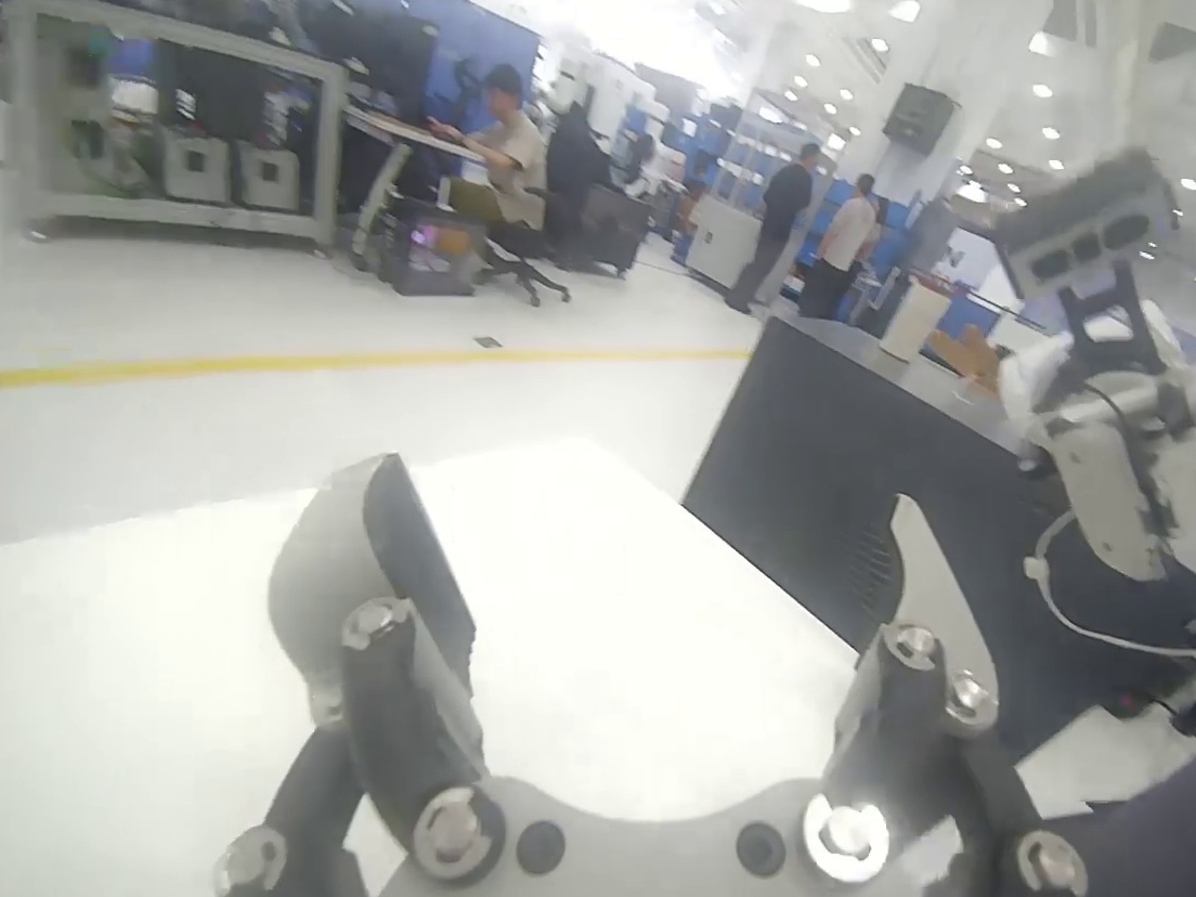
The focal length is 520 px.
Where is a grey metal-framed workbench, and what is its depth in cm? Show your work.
Location: (184, 219)
Opposite edges: (165, 222), (177, 20)
Size in pixels = √((177 - 165)² + (222 - 20)²) = 202 px
Physical size ≈ 82.6 cm
Distance = focal length · physical size / size in pixels = 520 · 82.6 / 202 = 212.6 cm
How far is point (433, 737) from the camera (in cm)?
6.7
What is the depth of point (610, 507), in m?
0.702
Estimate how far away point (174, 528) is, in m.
0.430
